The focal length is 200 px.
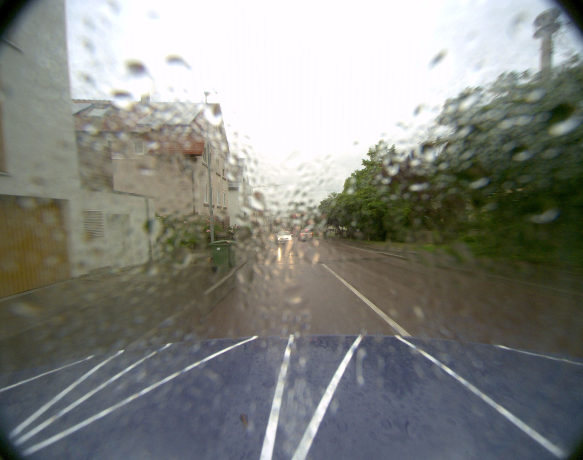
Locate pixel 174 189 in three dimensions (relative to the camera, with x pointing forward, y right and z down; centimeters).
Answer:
(1367, -787, -286)

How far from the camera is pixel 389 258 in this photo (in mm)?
10272

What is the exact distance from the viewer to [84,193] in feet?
21.2

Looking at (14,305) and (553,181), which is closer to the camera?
(14,305)

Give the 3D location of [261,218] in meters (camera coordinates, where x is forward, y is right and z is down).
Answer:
(60.24, -9.25, -4.03)

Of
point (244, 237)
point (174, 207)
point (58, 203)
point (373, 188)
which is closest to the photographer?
point (58, 203)

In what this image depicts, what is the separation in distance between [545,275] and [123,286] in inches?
476

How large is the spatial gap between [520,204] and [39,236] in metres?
14.7

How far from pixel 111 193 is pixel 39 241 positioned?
4.05 metres

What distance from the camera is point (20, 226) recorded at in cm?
486

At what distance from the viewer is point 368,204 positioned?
57.1 feet

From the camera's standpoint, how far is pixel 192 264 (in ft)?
32.3

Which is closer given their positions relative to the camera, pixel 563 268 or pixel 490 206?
pixel 563 268

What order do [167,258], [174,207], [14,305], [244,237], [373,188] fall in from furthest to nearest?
[373,188]
[244,237]
[174,207]
[167,258]
[14,305]

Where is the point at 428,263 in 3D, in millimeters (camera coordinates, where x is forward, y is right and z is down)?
(8281, 5491, 1250)

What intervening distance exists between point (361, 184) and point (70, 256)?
83.6 feet

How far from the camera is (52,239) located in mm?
5455

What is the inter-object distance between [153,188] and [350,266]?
13405mm

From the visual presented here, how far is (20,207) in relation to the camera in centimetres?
482

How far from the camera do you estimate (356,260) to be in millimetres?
10537

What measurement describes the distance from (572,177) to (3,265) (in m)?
15.4

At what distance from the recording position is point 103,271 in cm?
706
